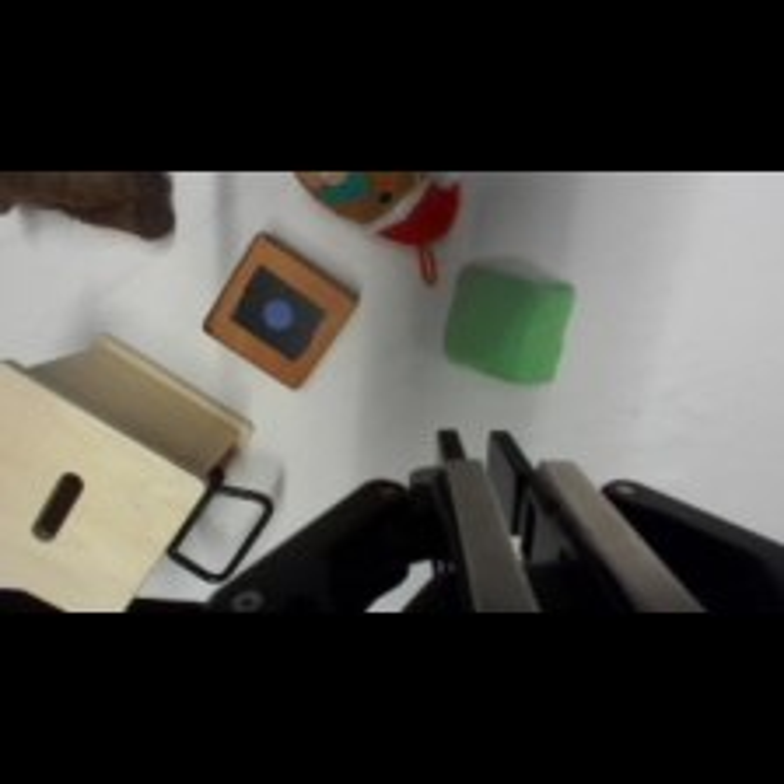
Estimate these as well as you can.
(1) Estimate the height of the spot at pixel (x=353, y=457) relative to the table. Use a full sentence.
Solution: Measured up from the table, the spot at pixel (x=353, y=457) is at 0.0 cm.
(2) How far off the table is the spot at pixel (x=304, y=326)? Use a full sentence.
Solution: The spot at pixel (x=304, y=326) is 3.7 cm above the table.
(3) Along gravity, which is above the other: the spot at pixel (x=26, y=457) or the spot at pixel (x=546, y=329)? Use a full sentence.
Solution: The one that's higher is the spot at pixel (x=26, y=457).
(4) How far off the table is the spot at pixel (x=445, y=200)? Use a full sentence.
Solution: Measured up from the table, the spot at pixel (x=445, y=200) is at 5.5 cm.
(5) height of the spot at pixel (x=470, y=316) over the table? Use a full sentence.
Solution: Measured up from the table, the spot at pixel (x=470, y=316) is at 2.9 cm.
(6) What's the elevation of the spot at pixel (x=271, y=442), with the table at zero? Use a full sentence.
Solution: Relative to the table, the height of the spot at pixel (x=271, y=442) is 0.0 cm.
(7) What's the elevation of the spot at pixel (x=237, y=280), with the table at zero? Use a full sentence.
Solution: Measured up from the table, the spot at pixel (x=237, y=280) is at 3.7 cm.
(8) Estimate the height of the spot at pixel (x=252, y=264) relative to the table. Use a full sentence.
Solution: The spot at pixel (x=252, y=264) is 3.7 cm above the table.
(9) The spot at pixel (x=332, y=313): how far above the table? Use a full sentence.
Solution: The spot at pixel (x=332, y=313) is 3.7 cm above the table.
